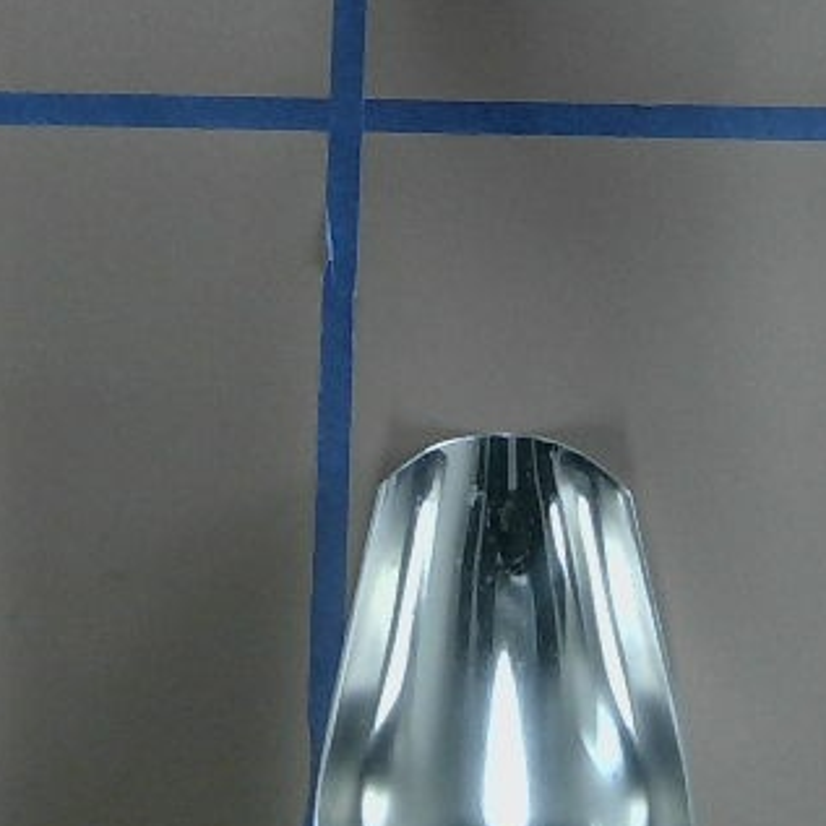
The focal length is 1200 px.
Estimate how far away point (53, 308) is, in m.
0.36
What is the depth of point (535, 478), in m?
0.34
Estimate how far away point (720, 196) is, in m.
0.36
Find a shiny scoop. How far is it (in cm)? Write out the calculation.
Position in the image: (501, 702)
Endpoints: (340, 670), (668, 670)
Apparent size = 668 − 340 = 328 px
True size ≈ 9.0 cm
Depth = focal length × true size ÷ apparent size = 1200 × 9.0 ÷ 328 = 32.9 cm
